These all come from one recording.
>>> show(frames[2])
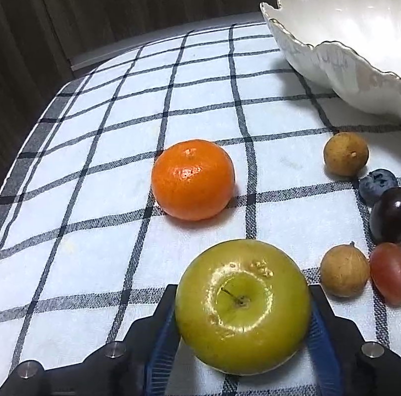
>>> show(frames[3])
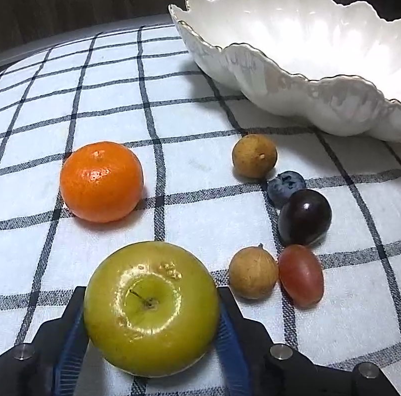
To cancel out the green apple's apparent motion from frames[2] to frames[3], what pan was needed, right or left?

Left

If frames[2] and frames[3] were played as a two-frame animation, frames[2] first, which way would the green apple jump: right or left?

Left

